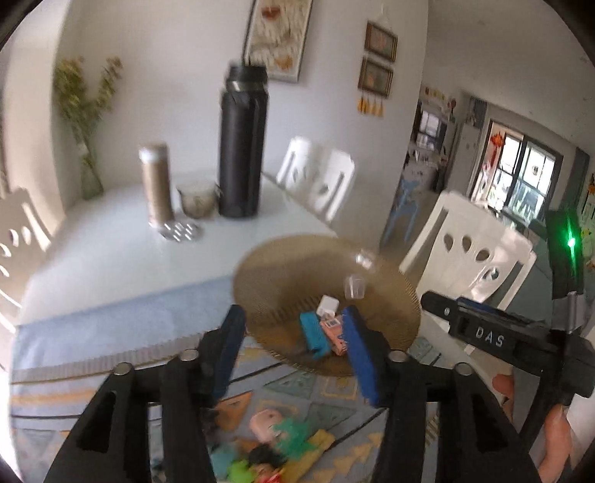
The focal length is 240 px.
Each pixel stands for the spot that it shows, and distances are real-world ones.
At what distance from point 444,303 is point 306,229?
45.6 centimetres

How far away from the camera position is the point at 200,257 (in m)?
0.44

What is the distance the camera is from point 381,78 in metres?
1.05

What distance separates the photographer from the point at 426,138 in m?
3.50

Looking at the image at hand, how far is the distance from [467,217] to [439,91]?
4.13 meters

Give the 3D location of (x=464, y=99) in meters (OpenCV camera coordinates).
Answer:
(3.551, -3.048, 3.375)

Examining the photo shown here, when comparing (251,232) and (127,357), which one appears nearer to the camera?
(127,357)

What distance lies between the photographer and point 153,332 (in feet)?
0.91

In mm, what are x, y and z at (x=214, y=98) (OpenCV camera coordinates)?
(-310, -550, 741)

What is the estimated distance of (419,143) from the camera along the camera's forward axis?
347.2cm

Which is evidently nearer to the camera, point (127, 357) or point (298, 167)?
point (127, 357)

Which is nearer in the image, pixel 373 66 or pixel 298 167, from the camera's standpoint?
pixel 298 167

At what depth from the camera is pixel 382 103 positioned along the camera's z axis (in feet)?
3.78

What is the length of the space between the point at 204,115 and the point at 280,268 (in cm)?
72.1

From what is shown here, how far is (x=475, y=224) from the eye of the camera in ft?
1.77

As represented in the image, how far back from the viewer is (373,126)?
121.9 centimetres

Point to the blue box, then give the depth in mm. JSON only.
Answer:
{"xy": [314, 334], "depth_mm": 292}

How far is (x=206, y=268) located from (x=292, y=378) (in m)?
0.26
